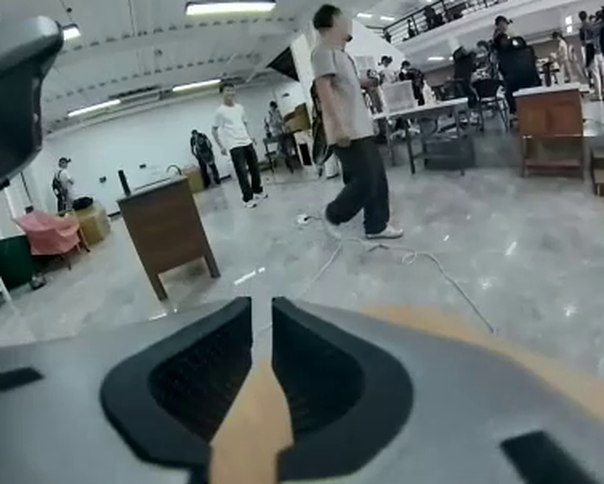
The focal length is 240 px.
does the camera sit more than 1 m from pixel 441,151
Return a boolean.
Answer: True
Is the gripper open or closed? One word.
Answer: Open
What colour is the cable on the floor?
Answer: The cable on the floor is white.
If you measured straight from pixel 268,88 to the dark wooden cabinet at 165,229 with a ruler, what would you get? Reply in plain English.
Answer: Between pixel 268,88 and the dark wooden cabinet at 165,229, the distance is 5.20 m.
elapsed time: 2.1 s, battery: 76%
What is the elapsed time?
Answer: The elapsed time is 2.1 s.
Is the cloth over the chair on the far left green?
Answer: No, the cloth over the chair on the far left is pink.
